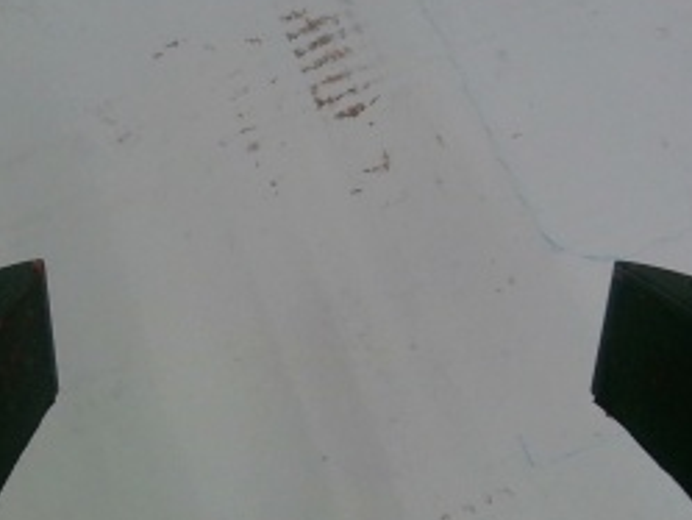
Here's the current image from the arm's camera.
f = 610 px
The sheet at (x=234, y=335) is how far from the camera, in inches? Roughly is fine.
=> Roughly 11 in from the viewpoint.
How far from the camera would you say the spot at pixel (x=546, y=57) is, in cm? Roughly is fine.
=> About 34 cm from the camera.
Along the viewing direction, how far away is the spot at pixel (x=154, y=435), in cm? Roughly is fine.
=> Estimated at 27 cm.
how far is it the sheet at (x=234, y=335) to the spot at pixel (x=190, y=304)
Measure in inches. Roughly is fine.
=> approx 1 in
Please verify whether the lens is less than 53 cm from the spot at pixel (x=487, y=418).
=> yes
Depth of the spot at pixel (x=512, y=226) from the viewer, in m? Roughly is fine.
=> The camera is 0.31 m from the spot at pixel (x=512, y=226).
